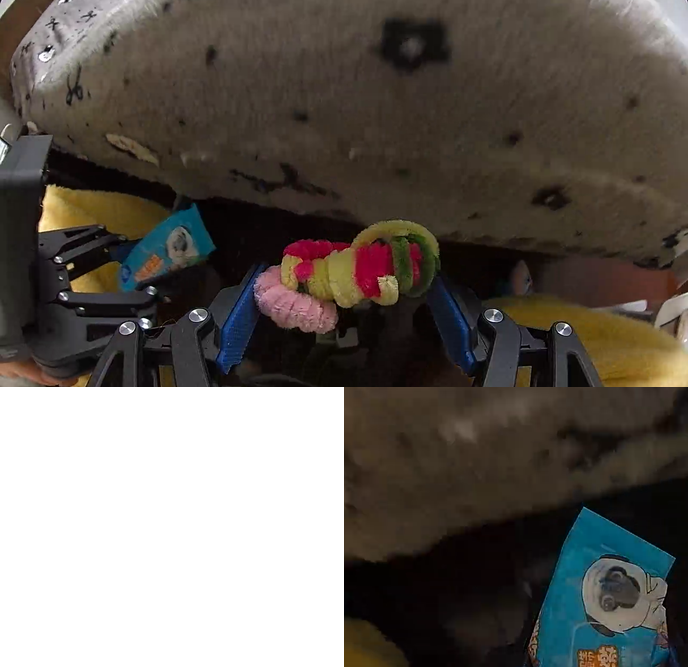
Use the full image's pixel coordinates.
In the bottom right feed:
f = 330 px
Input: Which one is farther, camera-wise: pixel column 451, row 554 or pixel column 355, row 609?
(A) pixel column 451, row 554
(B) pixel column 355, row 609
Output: A
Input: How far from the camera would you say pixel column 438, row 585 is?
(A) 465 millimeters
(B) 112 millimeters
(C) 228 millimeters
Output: A
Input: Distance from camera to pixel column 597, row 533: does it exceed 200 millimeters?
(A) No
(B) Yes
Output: A
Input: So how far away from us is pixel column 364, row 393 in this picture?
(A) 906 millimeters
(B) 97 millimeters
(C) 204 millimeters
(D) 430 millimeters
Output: B
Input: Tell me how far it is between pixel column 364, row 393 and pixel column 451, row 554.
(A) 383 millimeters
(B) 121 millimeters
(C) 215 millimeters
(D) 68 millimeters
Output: A
